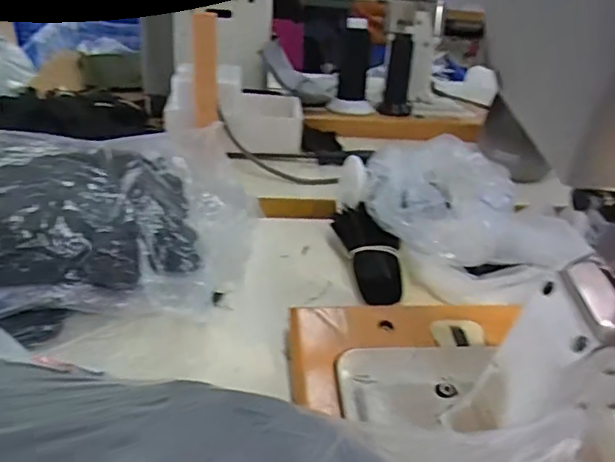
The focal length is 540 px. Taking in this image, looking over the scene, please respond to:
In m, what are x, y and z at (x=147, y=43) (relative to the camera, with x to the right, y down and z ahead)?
(-0.235, -0.277, 0.801)

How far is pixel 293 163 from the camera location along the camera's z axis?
733mm

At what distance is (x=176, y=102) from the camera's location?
2.313 ft

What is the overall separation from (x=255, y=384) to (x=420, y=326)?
15.0cm

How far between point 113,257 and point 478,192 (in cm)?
38.7

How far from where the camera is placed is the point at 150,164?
56.5 cm

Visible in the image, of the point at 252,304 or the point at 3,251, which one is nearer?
the point at 3,251

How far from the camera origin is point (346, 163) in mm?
649

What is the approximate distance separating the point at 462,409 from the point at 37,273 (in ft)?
1.12

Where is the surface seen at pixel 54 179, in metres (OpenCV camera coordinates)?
(-0.222, -0.045, 0.476)

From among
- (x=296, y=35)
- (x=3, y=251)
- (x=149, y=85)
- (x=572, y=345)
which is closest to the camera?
(x=572, y=345)

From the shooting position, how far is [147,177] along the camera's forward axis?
536 millimetres

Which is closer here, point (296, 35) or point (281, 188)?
point (281, 188)

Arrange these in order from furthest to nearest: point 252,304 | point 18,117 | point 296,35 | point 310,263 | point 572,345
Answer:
point 296,35
point 18,117
point 310,263
point 252,304
point 572,345

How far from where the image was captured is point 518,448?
301 millimetres

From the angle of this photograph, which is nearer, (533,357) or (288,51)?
(533,357)

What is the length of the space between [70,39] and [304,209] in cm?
141.1

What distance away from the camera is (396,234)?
1.763 ft

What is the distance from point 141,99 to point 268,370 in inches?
21.29

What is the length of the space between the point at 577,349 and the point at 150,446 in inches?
9.13

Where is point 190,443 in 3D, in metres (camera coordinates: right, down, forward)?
(-0.065, 0.118, 0.303)

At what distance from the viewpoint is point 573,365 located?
0.28m

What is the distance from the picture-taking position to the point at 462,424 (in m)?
0.38
